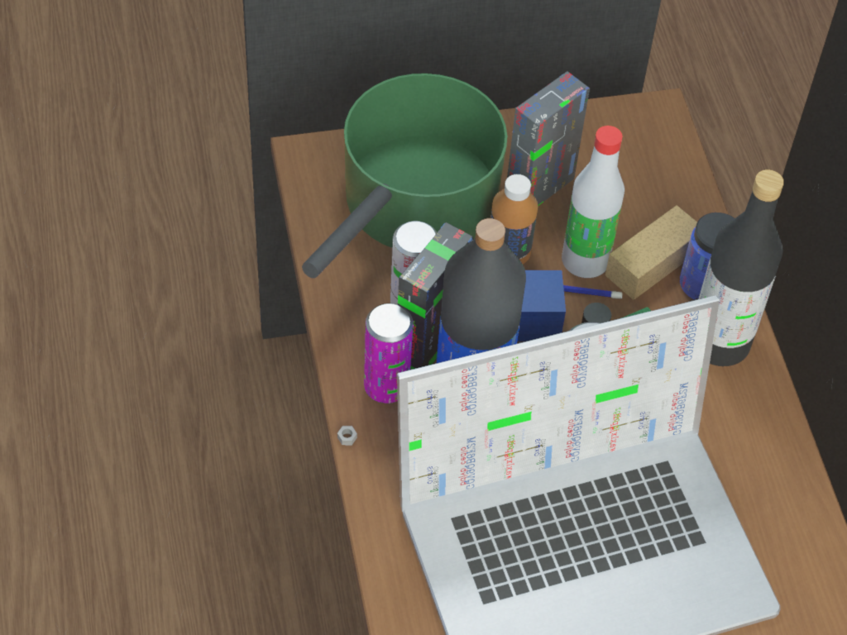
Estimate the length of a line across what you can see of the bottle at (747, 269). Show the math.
True span ≈ 7.4 cm
Opposite edges: (711, 258), (774, 277)
Apparent span = √((774 - 711)² + (277 - 258)²) = 66 px
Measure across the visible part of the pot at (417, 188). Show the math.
True span ≈ 18.9 cm
Opposite edges: (344, 166), (490, 210)
Apparent span = √((490 - 344)² + (210 - 166)²) = 152 px
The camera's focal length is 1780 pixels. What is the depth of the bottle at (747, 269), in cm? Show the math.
Distance from the camera = focal length · true span / apparent span = 1780 · 7.4 / 66 = 199.6 cm
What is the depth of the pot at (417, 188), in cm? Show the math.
Distance from the camera = focal length · true span / apparent span = 1780 · 18.9 / 152 = 221.3 cm
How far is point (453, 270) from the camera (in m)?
1.888
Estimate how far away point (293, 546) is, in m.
2.711
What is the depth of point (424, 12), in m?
2.391
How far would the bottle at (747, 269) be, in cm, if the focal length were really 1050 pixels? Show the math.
Distance from the camera = focal length · true span / apparent span = 1050 · 7.4 / 66 = 117.7 cm
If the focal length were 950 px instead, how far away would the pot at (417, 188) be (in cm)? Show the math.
Distance from the camera = focal length · true span / apparent span = 950 · 18.9 / 152 = 118.1 cm
